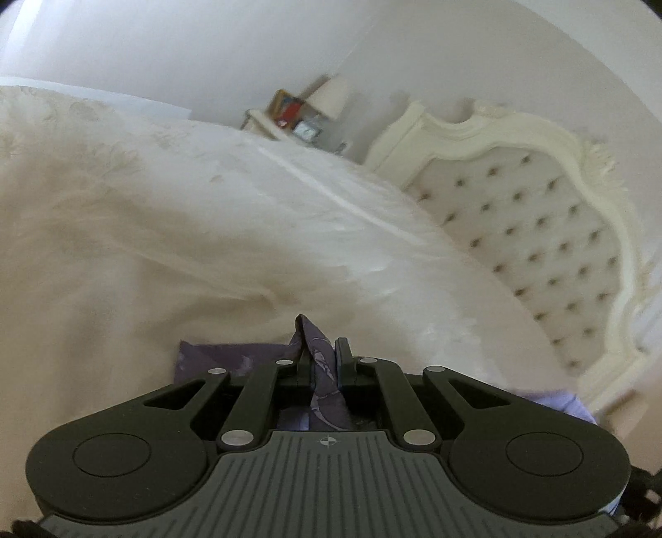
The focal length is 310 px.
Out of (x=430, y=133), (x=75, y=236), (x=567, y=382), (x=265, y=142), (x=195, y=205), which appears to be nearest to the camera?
(x=75, y=236)

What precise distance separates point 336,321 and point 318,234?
0.678 feet

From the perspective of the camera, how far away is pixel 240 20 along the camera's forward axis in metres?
0.923

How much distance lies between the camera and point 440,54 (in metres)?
1.224

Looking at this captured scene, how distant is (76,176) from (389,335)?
0.505 m

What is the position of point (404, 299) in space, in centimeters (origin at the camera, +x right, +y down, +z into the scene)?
(15.6, 4.6, 62.1)

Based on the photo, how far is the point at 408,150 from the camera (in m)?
1.362

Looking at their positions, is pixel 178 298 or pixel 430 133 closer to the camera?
pixel 178 298

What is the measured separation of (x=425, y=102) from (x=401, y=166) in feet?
1.259

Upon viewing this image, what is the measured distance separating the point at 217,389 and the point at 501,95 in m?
1.611

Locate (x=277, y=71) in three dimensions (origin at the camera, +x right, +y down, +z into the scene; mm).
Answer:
(-257, -1029, 1284)

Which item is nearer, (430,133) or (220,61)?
(220,61)

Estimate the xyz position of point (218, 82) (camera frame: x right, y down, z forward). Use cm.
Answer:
(-50.1, -88.4, 113.1)

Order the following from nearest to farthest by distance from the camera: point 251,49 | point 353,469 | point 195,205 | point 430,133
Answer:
point 353,469 → point 195,205 → point 251,49 → point 430,133

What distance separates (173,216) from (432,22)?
5.729ft

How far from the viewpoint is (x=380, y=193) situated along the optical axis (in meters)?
1.046

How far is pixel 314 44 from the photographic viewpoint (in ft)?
4.105

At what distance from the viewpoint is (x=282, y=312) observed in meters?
0.364

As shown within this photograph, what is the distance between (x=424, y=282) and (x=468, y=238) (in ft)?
2.098

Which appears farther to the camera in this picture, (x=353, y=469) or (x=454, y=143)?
(x=454, y=143)

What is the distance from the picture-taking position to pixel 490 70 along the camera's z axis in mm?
1108

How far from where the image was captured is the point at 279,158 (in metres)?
0.732

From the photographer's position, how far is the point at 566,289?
1.040 metres
